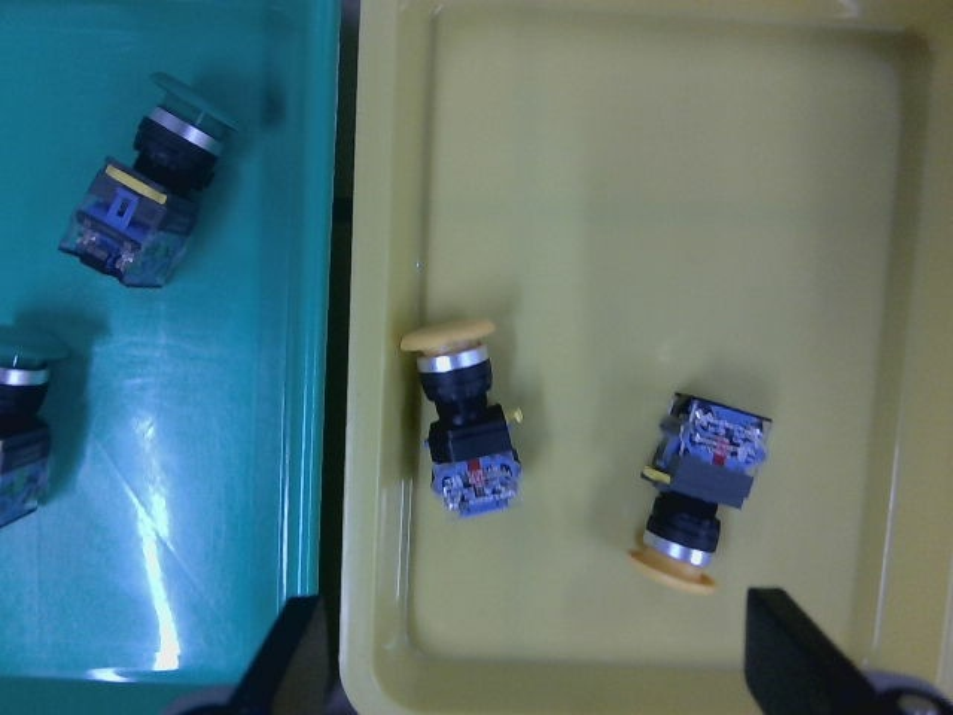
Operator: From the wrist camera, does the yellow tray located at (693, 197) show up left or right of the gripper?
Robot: right
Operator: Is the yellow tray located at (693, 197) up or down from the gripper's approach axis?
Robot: up
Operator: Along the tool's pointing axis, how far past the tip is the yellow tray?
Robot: 14.8 cm
